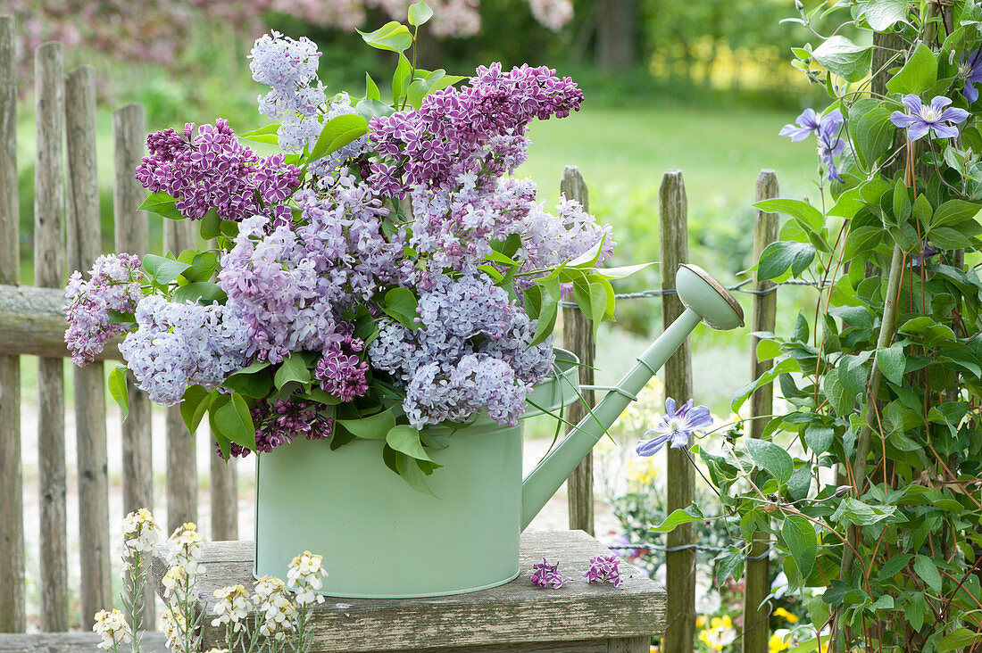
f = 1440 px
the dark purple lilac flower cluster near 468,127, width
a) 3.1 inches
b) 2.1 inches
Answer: a
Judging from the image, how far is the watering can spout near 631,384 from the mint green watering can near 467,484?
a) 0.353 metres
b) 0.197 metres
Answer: b
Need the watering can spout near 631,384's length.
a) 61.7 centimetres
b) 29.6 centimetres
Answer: b
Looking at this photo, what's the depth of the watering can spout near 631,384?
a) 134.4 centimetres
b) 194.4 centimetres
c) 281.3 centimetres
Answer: a
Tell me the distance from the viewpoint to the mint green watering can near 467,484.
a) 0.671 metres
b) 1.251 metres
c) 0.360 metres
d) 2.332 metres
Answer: b
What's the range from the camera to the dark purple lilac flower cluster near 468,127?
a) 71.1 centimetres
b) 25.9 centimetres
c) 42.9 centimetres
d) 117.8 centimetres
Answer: d
